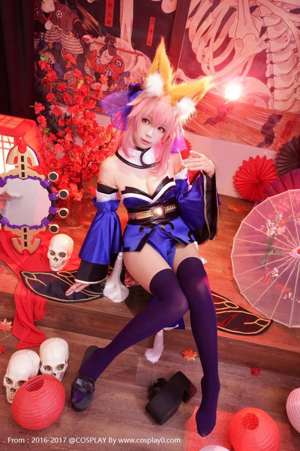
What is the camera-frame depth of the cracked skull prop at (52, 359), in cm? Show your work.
Opposite edges: (60, 338), (60, 381)
Real size across the view ~ 16.8 cm
Size in the image = 381 - 338 = 43 px
Focal length ~ 320 px
Distance = focal length * real size / size in the image = 320 * 16.8 / 43 = 125.0 cm
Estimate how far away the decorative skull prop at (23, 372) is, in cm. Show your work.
Opposite edges: (39, 356), (5, 393)
Real size across the view ~ 18.2 cm
Size in the image = sqrt((39 - 5)**2 + (393 - 356)**2) = 50 px
Distance = focal length * real size / size in the image = 320 * 18.2 / 50 = 116.5 cm
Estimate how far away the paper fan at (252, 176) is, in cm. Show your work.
Opposite edges: (265, 155), (242, 197)
Real size across the view ~ 41.8 cm
Size in the image = sqrt((265 - 242)**2 + (197 - 155)**2) = 48 px
Distance = focal length * real size / size in the image = 320 * 41.8 / 48 = 278.7 cm
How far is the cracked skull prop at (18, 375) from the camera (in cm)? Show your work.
Opposite edges: (39, 358), (6, 395)
Real size across the view ~ 18.4 cm
Size in the image = sqrt((39 - 6)**2 + (395 - 358)**2) = 50 px
Distance = focal length * real size / size in the image = 320 * 18.4 / 50 = 117.8 cm
